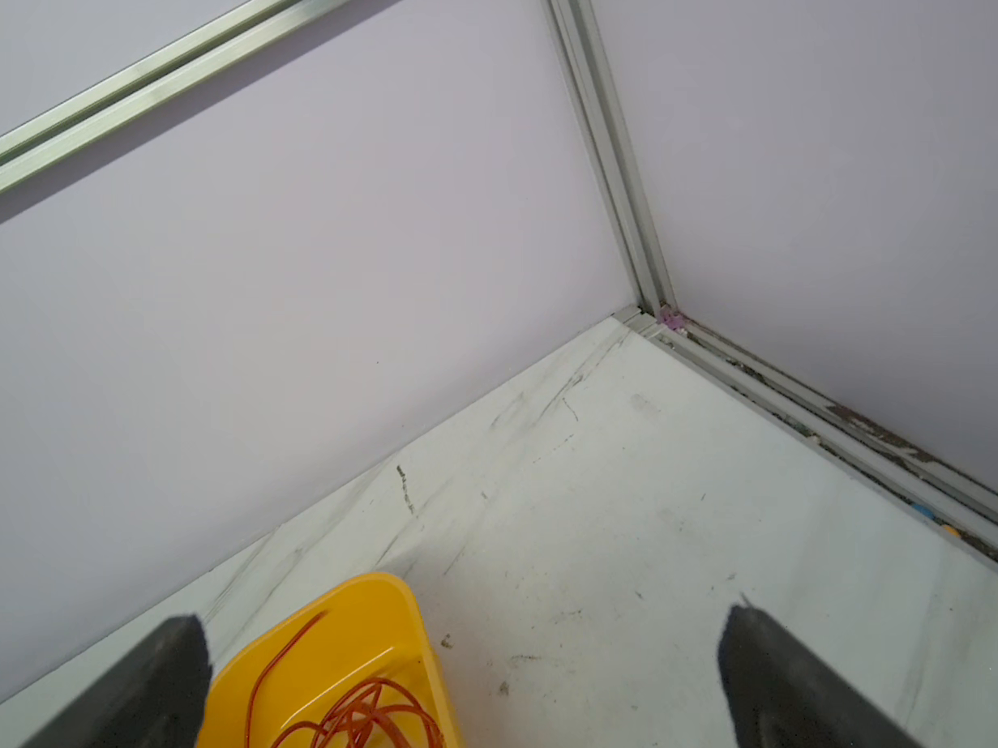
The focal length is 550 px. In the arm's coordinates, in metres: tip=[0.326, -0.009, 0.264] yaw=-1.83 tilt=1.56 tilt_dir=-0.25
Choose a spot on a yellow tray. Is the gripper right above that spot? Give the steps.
Yellow tray: at (366, 639)
Where the gripper would land: below the picture
Error right in the picture ≈ -0.172 m
Error up in the picture ≈ 0.186 m
Picture right, in the arm's axes = (cos(yaw), sin(yaw)) = (cos(-1.83), sin(-1.83)) = (-0.256, -0.967)
Picture up, in the arm's axes = (-sin(yaw), cos(yaw)) = (0.967, -0.256)
Move = error right × picture right + error up × picture up = -0.172 × (-0.256, -0.967) + 0.186 × (0.967, -0.256) = (0.224, 0.119) m
Goal = tip + move = (0.326, -0.009) + (0.224, 0.119) = (0.550, 0.110) m
Length of the move = √(0.224² + 0.119²) = 0.254 m
Lined up (within 0.02 m)? 0.254 ≥ 0.02, so no
